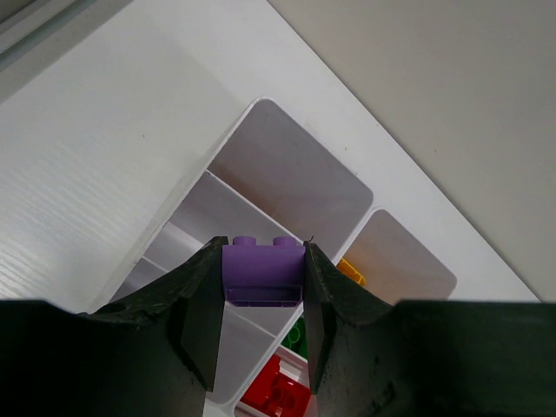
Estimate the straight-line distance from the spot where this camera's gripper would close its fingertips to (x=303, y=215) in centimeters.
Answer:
11.5

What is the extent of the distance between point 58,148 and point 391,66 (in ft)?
1.113

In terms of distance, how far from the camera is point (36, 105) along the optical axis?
0.241 metres

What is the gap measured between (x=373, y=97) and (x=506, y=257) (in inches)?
14.11

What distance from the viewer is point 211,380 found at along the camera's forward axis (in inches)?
4.56

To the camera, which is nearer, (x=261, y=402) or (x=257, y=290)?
(x=257, y=290)

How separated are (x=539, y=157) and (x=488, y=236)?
0.181m

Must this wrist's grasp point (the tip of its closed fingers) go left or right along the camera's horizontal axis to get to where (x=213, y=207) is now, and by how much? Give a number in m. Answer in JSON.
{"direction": "left", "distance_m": 0.033}

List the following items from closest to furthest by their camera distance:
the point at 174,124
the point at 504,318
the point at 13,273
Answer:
the point at 504,318 → the point at 13,273 → the point at 174,124

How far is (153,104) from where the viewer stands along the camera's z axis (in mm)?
287

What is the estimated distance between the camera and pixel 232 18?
0.351m

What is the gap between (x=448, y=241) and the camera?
0.480 m

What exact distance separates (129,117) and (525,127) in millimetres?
400

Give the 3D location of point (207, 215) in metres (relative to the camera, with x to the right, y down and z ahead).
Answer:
(-0.046, 0.003, 0.220)

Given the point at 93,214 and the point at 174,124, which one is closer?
the point at 93,214

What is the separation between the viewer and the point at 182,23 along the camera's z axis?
0.318m

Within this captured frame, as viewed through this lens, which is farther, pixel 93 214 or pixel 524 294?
pixel 524 294

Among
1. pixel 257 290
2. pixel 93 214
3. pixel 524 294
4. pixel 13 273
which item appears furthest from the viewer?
pixel 524 294

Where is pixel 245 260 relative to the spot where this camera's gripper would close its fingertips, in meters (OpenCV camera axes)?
(-0.006, 0.002, -0.019)

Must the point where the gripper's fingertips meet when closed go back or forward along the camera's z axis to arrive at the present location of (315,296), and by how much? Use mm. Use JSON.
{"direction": "back", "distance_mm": 57}

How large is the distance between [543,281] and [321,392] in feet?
2.113

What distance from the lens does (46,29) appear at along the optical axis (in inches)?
10.79

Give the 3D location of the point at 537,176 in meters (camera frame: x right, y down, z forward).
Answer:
(0.313, -0.042, 0.408)

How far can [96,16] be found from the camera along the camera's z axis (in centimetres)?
29.2

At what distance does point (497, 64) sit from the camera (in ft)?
1.082

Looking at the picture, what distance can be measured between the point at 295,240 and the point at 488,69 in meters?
0.322

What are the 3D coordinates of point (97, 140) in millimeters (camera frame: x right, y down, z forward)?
(-137, -54, 258)
